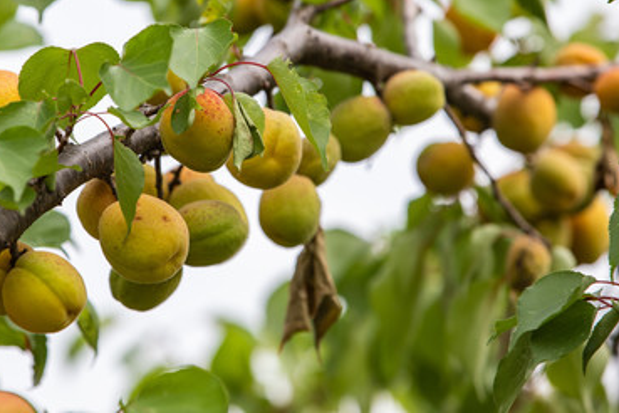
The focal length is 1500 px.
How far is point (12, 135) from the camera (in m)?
0.632
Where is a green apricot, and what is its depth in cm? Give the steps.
Position in the image: (213, 232)
Opposite edges: (200, 266), (223, 202)
Apparent size = √((223 - 200)² + (266 - 202)²) = 68 px
Real size ≈ 3.4 cm
Distance = focal length · real size / apparent size = 1500 · 3.4 / 68 = 75.0 cm
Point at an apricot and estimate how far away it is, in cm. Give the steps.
Position in the image: (145, 240)
Opposite edges: (99, 227), (187, 252)
Apparent size = √((187 - 99)² + (252 - 227)²) = 91 px
Real size ≈ 4.2 cm
Distance = focal length · real size / apparent size = 1500 · 4.2 / 91 = 69.2 cm
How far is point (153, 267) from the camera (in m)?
0.697
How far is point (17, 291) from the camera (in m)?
0.681
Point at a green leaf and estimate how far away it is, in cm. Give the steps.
Position in the image: (304, 104)
Opposite edges: (279, 59), (326, 163)
Apparent size = √((326 - 279)² + (163 - 59)²) = 114 px
Real size ≈ 5.4 cm
Distance = focal length · real size / apparent size = 1500 · 5.4 / 114 = 71.1 cm
